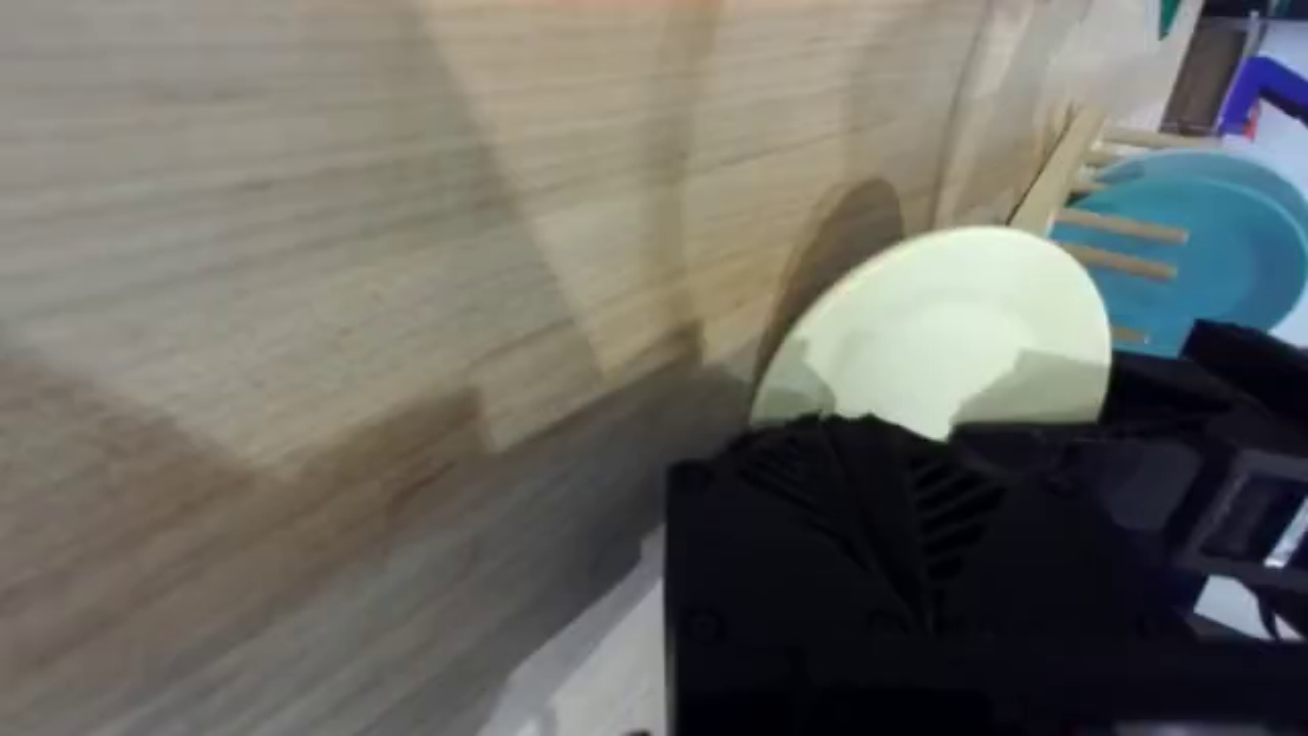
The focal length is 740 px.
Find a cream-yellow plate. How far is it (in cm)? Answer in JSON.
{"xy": [951, 338], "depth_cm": 19.3}
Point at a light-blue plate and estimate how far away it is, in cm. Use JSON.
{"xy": [1241, 258], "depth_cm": 35.0}
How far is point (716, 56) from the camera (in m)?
0.135
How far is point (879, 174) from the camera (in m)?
0.215
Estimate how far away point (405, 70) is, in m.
0.088
